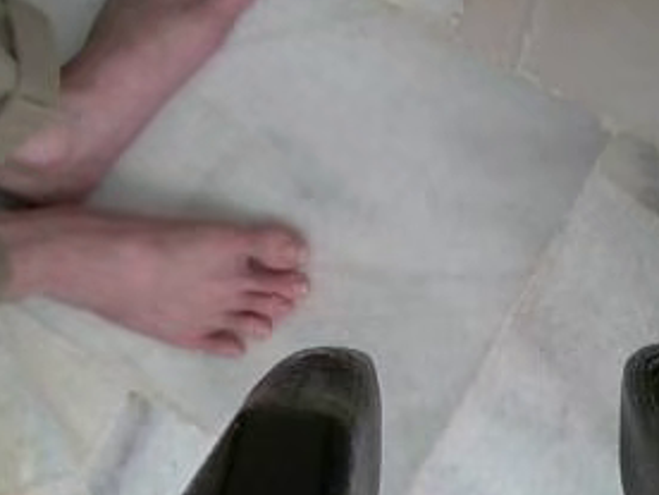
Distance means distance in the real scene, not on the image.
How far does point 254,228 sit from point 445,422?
0.611 feet

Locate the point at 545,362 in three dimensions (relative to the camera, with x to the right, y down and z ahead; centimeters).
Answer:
(14.3, 7.7, 62.6)

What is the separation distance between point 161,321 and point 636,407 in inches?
23.56

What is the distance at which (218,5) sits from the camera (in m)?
0.660

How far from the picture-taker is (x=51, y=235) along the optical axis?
0.645m

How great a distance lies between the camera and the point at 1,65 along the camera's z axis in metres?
0.525

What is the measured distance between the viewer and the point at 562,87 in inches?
24.27

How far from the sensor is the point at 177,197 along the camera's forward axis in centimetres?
69.7

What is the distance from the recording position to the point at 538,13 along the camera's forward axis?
2.028ft

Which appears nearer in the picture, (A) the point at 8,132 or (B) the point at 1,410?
(A) the point at 8,132

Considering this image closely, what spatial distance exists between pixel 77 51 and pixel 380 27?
0.747 feet

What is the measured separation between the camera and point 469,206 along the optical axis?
0.637m

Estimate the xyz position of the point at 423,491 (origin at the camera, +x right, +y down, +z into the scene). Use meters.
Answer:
(0.064, 0.169, 0.651)

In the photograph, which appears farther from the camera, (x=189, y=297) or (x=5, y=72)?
(x=189, y=297)

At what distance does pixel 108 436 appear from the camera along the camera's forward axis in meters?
0.722

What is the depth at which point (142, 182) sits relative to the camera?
705 mm

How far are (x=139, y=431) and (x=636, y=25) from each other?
44.7 cm

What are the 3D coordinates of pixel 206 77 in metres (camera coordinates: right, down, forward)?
(-0.085, -0.116, 0.688)

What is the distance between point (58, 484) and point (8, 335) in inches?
4.63

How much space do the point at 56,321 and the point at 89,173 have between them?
0.414ft

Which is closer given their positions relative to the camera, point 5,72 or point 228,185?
point 5,72
